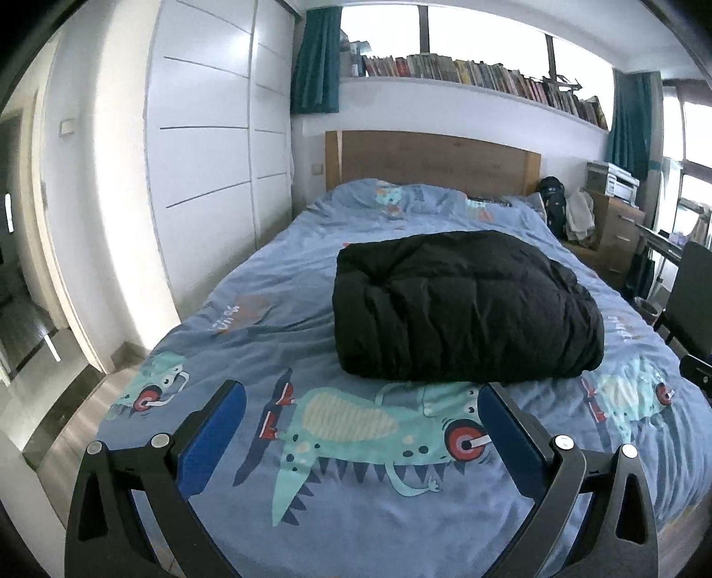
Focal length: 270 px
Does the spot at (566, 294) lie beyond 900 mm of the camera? No.
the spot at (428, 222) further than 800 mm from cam Yes.
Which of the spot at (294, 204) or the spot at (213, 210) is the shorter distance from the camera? spot at (213, 210)
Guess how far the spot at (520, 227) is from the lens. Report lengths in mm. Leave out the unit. 1305
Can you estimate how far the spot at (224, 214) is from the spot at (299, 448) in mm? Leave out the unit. 1126
